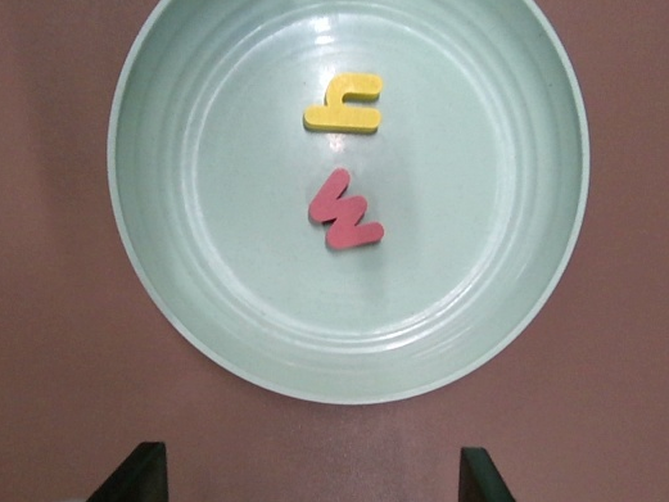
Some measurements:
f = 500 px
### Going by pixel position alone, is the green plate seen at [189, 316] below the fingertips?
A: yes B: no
B: no

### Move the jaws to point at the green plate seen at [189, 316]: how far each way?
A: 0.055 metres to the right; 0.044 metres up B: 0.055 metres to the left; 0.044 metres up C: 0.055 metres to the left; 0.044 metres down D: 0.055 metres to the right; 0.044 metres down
B: 0.055 metres to the left; 0.044 metres up

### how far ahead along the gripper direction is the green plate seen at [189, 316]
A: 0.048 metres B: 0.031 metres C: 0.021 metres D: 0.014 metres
A: 0.048 metres

